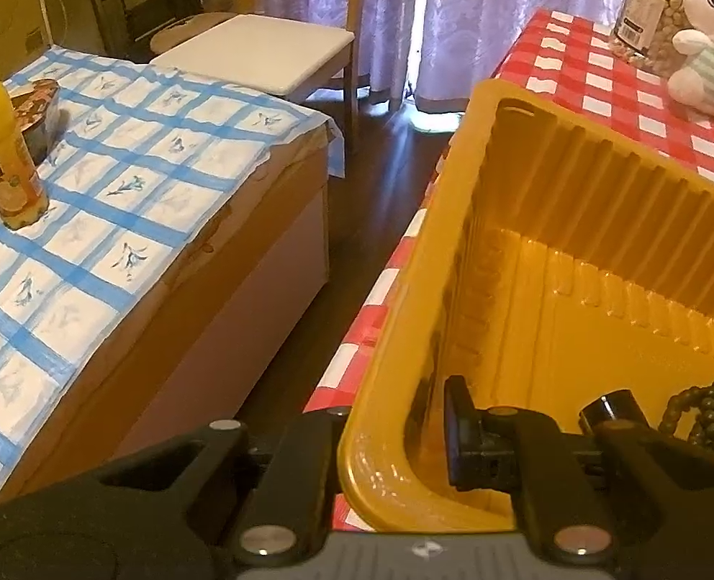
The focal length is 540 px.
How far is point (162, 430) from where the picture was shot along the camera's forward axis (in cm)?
75.6

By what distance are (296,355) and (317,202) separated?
0.330 metres

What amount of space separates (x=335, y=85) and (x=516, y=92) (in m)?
1.332

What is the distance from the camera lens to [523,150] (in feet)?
0.781

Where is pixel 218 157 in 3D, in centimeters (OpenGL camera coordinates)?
(-21.6, 19.9, -79.1)

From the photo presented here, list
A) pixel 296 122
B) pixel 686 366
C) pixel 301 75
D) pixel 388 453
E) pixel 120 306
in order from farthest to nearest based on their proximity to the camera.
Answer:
1. pixel 301 75
2. pixel 296 122
3. pixel 120 306
4. pixel 686 366
5. pixel 388 453

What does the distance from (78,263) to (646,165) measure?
2.188ft

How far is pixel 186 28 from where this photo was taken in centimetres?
164.0

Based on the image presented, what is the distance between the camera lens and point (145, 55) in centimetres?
159.8

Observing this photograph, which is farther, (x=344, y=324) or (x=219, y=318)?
(x=344, y=324)

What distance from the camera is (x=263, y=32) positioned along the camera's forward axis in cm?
126.9

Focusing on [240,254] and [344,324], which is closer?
[240,254]

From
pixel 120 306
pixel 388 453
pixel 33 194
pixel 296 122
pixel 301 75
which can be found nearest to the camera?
pixel 388 453

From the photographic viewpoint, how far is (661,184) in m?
0.225

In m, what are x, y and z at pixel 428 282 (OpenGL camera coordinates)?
(0.019, 0.002, -0.143)

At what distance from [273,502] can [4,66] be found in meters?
1.356

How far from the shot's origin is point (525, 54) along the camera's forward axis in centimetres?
47.6

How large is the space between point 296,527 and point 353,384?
0.175 metres

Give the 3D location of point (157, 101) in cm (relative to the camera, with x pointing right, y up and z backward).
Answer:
(-38.0, 34.1, -91.4)

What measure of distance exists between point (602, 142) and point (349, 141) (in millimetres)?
1391

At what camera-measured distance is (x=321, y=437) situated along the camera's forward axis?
0.306 ft

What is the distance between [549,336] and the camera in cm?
23.1

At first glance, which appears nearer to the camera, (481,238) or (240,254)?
(481,238)
